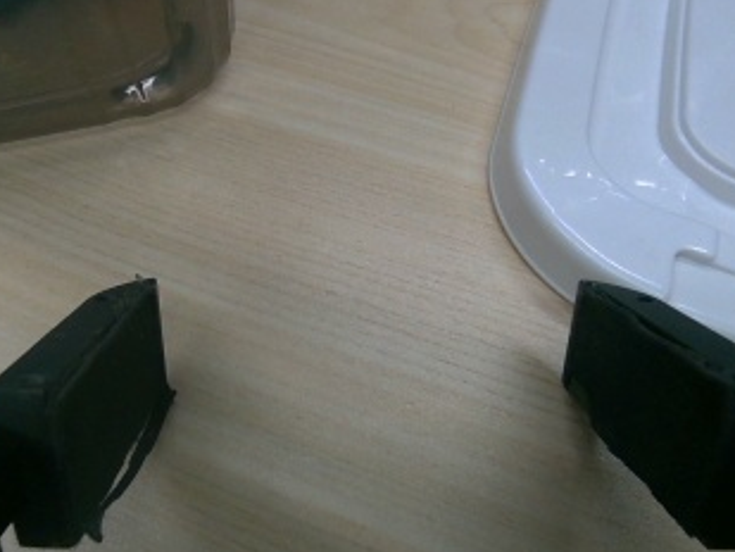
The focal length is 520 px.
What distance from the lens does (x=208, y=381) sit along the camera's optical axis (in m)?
0.102

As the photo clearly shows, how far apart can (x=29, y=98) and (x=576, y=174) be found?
14.0 cm

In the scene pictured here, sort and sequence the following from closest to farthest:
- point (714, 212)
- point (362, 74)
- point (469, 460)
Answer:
point (469, 460) < point (714, 212) < point (362, 74)

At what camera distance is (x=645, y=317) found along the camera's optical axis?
2.98 inches

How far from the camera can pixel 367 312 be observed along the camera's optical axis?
0.112 meters

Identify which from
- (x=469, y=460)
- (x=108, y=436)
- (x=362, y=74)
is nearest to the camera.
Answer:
(x=108, y=436)

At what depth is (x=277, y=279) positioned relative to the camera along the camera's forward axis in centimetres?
11.4

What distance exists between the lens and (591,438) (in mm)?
103

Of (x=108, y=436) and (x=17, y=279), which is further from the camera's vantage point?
(x=17, y=279)

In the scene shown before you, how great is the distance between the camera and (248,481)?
0.308 ft

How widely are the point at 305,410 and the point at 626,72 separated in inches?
4.64

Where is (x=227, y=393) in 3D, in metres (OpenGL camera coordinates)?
(-0.028, -0.023, -0.101)

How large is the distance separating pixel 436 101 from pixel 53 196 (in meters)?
0.102

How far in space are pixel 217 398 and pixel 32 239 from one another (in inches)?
2.37

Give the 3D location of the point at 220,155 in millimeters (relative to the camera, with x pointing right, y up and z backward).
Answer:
(-38, 31, -129)

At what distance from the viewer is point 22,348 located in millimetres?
102

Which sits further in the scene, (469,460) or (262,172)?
(262,172)

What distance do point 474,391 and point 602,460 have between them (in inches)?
1.02

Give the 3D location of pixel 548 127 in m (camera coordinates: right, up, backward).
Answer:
(0.042, 0.035, -0.125)

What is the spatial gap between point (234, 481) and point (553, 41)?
132 millimetres

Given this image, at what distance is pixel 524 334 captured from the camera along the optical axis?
0.112 metres

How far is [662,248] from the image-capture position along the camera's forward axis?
110 mm

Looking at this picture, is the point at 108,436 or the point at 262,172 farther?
the point at 262,172
